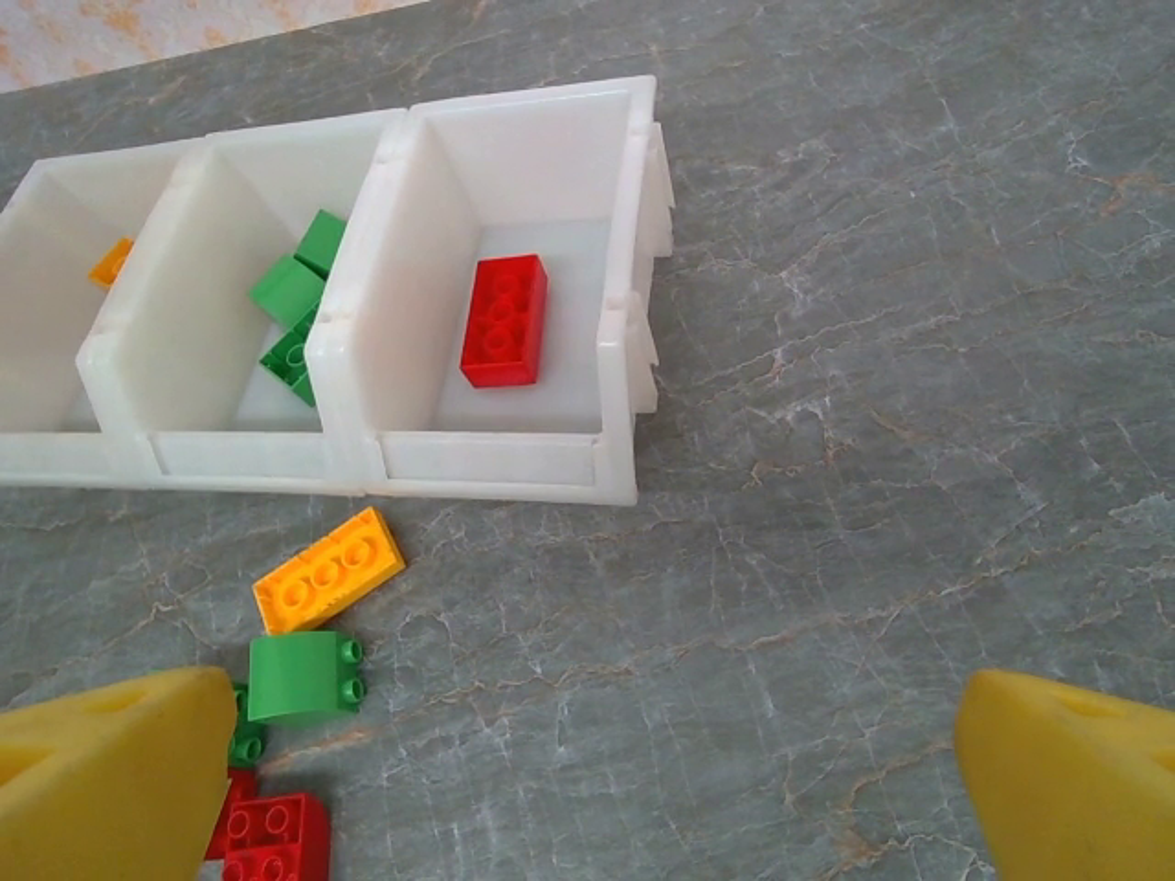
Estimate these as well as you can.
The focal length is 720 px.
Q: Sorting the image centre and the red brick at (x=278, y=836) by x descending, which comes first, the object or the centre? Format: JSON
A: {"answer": "the centre"}
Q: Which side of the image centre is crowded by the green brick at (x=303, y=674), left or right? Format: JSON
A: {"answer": "left"}
